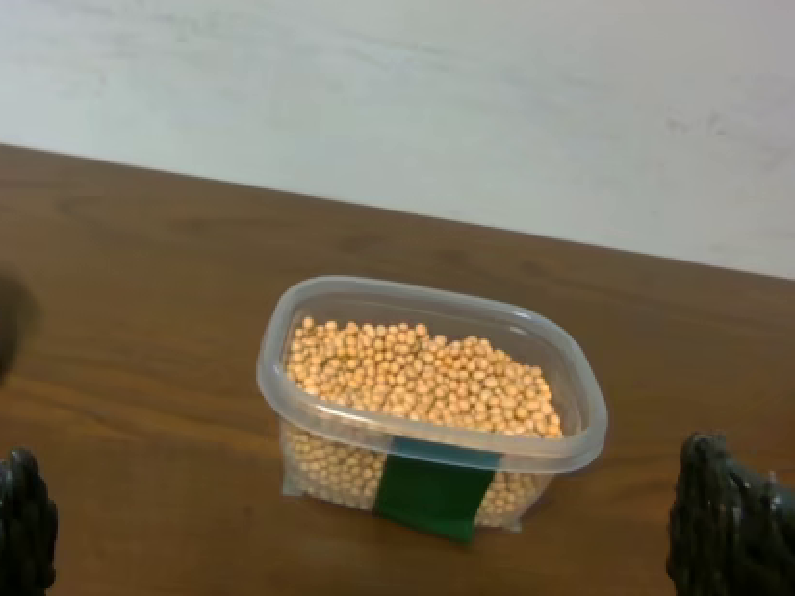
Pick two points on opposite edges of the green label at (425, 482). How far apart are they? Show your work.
Physical size ≈ 4.6 cm
Endpoints: (385, 471), (481, 498)
Size in the image = √((481 - 385)² + (498 - 471)²) = 100 px
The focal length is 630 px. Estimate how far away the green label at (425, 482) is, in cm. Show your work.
Depth = focal length · physical size / size in the image = 630 · 4.6 / 100 = 29.0 cm
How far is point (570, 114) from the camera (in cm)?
57.0
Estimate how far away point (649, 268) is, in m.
0.590
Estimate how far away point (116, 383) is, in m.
0.353
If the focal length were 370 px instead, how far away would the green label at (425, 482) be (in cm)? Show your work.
Depth = focal length · physical size / size in the image = 370 · 4.6 / 100 = 17.0 cm
